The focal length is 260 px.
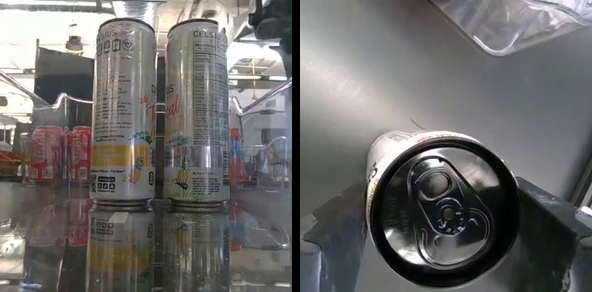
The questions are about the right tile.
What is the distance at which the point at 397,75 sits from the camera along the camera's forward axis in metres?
0.239

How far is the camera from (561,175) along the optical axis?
0.312 metres

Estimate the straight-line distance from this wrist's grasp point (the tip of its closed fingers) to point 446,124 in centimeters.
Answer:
15.4

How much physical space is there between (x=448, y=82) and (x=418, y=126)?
0.172ft

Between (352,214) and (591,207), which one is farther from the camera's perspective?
(591,207)

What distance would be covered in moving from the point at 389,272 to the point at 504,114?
0.193m

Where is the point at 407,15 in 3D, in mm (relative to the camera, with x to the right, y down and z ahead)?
(-36, -121, 242)

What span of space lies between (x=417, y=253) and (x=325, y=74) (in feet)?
0.602

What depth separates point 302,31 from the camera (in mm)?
207

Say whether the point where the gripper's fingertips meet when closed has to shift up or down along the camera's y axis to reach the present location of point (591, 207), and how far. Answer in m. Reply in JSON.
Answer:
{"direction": "down", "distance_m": 0.049}

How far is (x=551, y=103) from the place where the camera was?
1.002 feet

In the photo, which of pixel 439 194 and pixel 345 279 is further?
pixel 439 194

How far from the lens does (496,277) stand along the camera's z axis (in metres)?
0.283

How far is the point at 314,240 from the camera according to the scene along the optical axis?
56 mm

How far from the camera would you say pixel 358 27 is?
0.739 ft

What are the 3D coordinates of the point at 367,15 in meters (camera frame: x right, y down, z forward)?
(-0.070, -0.117, 0.228)

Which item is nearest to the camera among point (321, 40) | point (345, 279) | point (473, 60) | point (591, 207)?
point (345, 279)

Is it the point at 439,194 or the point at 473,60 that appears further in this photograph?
the point at 473,60

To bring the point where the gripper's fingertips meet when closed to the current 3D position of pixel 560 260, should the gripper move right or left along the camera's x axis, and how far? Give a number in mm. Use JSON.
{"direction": "right", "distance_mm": 34}

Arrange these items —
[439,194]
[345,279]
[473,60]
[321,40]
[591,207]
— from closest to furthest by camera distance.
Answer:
1. [345,279]
2. [439,194]
3. [321,40]
4. [473,60]
5. [591,207]

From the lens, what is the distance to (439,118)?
0.256 metres

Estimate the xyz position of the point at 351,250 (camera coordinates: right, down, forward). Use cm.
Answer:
(-2.9, 3.2, 7.8)

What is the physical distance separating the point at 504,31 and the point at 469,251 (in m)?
0.246

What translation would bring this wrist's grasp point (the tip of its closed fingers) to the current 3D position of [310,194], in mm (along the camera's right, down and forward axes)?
(-110, 22, 102)

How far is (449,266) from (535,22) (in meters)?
0.278

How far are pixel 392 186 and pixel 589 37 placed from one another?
1.058 ft

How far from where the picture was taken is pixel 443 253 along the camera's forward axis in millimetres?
95
